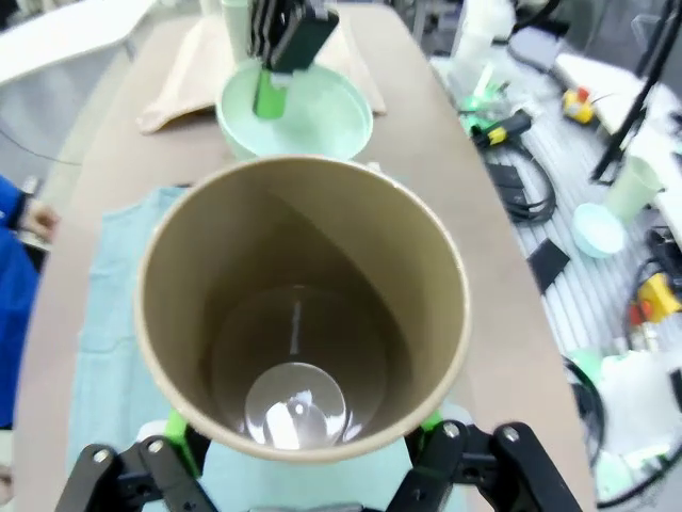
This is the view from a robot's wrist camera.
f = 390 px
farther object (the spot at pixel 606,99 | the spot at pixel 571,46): spot at pixel 571,46
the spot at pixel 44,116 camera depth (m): 1.47
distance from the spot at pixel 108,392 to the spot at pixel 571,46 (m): 4.09
